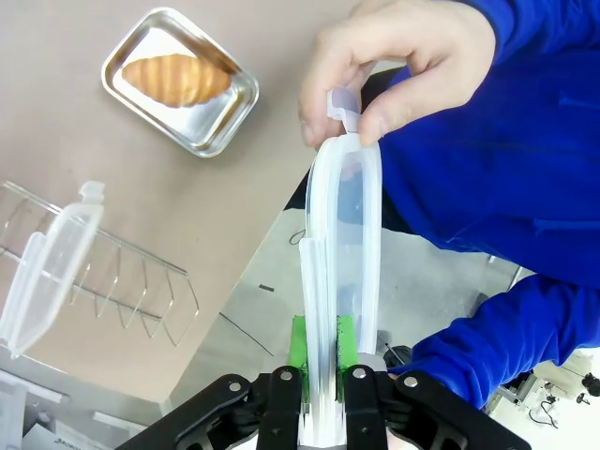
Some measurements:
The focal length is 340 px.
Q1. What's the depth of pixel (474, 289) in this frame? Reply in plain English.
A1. From the viewpoint of this photo, pixel (474, 289) is 285.7 centimeters away.

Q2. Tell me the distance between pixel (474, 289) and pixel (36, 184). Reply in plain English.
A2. The 3D distance between pixel (474, 289) and pixel (36, 184) comes to 324.7 centimeters.

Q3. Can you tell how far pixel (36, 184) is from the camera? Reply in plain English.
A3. As far as I can tell, pixel (36, 184) is 34.2 centimeters from the camera.

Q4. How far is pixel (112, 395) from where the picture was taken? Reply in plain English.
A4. In this image, the depth of pixel (112, 395) is roughly 139.0 centimeters.

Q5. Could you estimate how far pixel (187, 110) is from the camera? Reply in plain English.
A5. The camera is separated from pixel (187, 110) by 42.4 centimeters.

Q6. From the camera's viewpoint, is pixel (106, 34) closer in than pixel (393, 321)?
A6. yes

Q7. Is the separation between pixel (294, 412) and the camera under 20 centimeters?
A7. yes

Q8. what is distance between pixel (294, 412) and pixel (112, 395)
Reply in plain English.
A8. Pixel (112, 395) lies at a distance from pixel (294, 412) of about 178.0 centimeters.

